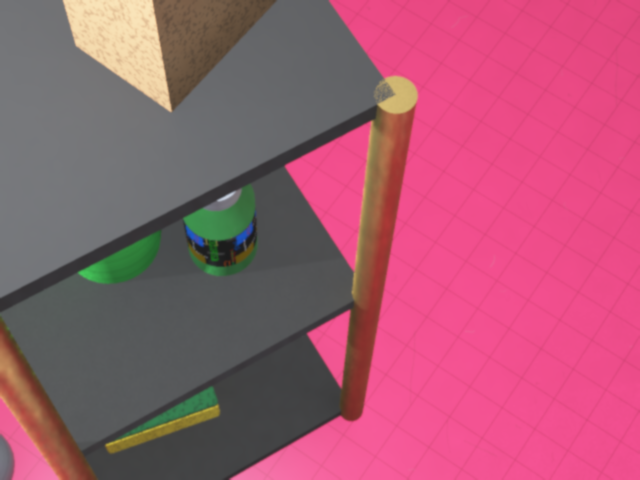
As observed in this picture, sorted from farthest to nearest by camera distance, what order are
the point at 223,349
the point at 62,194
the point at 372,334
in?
the point at 372,334, the point at 223,349, the point at 62,194

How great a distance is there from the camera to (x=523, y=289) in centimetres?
108.7

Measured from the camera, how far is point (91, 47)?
578mm

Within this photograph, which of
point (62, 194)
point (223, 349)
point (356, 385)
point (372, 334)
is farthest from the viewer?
point (356, 385)

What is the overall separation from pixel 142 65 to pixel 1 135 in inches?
2.89

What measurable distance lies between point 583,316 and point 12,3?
630mm

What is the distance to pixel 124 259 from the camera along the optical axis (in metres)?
0.763

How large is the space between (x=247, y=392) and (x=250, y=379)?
0.037 feet

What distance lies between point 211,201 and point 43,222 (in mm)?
74

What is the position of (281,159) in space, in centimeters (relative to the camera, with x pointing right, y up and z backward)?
(-1.7, 3.6, -57.4)

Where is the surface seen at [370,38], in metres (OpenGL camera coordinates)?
(0.047, 0.189, -1.188)

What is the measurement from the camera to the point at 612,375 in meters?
1.057

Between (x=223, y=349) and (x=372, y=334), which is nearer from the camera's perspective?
(x=223, y=349)

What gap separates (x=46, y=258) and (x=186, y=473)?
1.608 ft

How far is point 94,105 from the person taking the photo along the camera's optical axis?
1.892 feet

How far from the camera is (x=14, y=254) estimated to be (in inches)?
21.49

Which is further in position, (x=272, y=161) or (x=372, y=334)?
(x=372, y=334)

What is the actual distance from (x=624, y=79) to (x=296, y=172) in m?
0.319

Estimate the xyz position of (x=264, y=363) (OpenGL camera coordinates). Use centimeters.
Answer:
(-4.6, -10.1, -104.1)

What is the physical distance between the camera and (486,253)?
110.0cm

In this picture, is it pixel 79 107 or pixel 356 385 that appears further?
pixel 356 385

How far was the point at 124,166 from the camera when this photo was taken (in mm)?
564

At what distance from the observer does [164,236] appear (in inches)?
32.22
